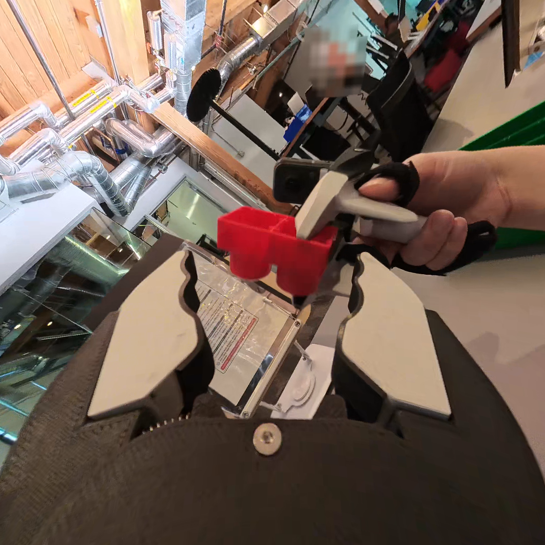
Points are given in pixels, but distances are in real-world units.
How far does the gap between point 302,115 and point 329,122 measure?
2224 millimetres

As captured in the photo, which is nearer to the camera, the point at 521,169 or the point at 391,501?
the point at 391,501

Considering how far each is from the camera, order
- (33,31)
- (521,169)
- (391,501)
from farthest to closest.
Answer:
1. (33,31)
2. (521,169)
3. (391,501)

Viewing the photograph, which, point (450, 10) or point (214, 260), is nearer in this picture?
point (214, 260)

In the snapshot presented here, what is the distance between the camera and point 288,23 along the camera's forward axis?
426.8 cm

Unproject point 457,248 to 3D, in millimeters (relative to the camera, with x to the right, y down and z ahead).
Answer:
(131, -17, 172)

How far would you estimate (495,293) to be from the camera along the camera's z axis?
358mm

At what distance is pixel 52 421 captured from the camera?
0.185 ft

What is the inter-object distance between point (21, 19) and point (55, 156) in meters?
1.00

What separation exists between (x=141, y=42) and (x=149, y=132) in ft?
3.23

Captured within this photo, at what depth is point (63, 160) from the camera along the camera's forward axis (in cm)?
225.6

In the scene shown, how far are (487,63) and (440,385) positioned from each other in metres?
1.53

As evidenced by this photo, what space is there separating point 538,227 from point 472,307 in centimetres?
22.0

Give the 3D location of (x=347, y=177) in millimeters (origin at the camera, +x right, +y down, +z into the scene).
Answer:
(45, -57, 146)

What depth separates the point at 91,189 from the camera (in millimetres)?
2943

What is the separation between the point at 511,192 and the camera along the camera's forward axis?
0.19 meters

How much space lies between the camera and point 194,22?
2320mm

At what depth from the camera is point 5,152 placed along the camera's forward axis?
2301 mm

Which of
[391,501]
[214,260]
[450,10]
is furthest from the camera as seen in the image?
[450,10]

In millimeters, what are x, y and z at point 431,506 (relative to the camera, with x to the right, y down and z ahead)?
(27, 39, 42)

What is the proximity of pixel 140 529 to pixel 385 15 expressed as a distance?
6957 mm

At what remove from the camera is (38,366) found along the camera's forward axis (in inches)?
185.23

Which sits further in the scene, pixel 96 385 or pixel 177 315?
pixel 177 315
